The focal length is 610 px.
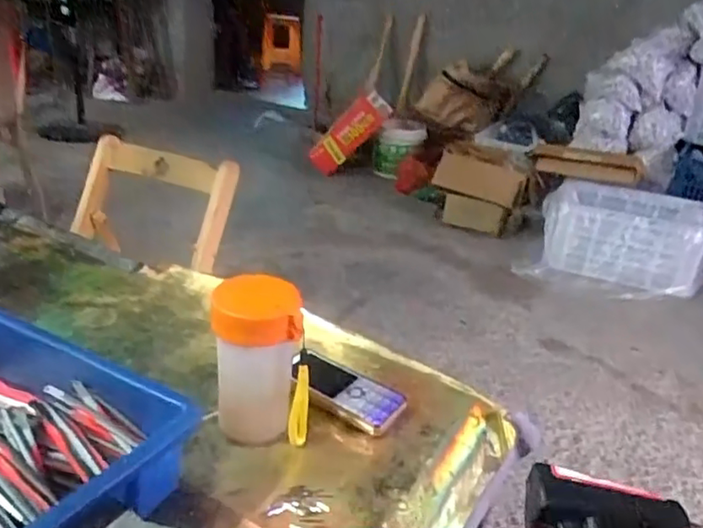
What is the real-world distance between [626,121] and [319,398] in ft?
7.854

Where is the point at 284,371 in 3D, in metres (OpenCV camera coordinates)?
(-0.057, 0.091, 0.516)

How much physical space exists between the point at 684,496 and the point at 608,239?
3.742ft

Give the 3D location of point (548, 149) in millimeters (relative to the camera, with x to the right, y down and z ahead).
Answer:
(804, -467, 2498)

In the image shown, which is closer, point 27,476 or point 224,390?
point 27,476

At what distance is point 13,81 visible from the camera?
1877 mm

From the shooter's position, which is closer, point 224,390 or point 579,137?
point 224,390

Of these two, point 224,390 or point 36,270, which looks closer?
point 224,390

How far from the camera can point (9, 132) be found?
1885mm

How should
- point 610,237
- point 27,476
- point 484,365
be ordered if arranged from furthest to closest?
point 610,237
point 484,365
point 27,476

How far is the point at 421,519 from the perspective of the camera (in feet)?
1.561

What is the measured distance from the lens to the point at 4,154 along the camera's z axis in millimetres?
1897

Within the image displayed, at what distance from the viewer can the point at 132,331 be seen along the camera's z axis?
64.3cm

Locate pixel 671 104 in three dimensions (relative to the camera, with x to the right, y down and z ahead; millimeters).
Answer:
(1336, -667, 2552)

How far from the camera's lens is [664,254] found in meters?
2.133

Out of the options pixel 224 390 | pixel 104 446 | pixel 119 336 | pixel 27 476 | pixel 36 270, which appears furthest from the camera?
pixel 36 270

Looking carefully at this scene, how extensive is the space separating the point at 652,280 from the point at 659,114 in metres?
0.780

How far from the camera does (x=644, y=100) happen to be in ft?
8.355

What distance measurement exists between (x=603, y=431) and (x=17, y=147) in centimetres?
187.3

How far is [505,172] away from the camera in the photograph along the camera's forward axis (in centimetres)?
249.6

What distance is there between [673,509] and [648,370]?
1.703m

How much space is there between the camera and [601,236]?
7.473 ft

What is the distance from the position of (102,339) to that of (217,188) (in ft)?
1.929
